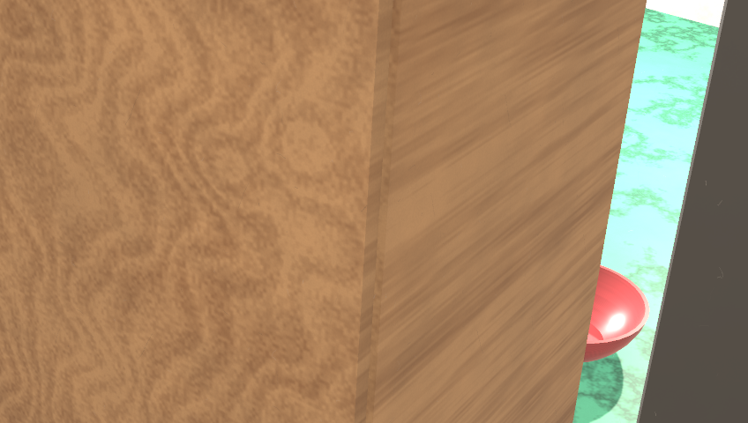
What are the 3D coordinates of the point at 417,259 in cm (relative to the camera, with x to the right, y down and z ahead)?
(1.7, 1.9, 44.3)

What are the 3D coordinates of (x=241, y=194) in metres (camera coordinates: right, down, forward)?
(-0.052, -0.007, 0.437)

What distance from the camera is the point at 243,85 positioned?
415 millimetres

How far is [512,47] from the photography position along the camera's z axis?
1.499ft

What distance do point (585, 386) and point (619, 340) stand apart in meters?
0.042

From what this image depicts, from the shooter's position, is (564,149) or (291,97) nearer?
(291,97)

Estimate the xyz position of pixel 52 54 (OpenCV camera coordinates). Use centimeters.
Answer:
(-13.5, -6.6, 47.1)

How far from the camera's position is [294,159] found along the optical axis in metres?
0.414

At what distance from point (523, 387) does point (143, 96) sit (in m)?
0.272

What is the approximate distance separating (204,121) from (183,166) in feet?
0.086

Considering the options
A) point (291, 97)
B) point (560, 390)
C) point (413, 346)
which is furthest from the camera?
point (560, 390)

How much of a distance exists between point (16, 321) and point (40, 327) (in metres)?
0.018

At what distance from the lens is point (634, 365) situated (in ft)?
2.640

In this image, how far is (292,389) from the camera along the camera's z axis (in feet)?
1.519

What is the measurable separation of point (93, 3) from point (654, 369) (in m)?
0.316

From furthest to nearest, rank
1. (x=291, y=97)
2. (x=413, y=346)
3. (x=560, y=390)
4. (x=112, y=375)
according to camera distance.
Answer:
(x=560, y=390), (x=112, y=375), (x=413, y=346), (x=291, y=97)

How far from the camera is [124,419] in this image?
0.541 m

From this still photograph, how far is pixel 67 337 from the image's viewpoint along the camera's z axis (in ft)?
1.782

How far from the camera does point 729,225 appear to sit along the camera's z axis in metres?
0.510

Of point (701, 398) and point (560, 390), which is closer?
point (701, 398)

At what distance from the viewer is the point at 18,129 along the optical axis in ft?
1.653

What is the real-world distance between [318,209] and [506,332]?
17.4cm
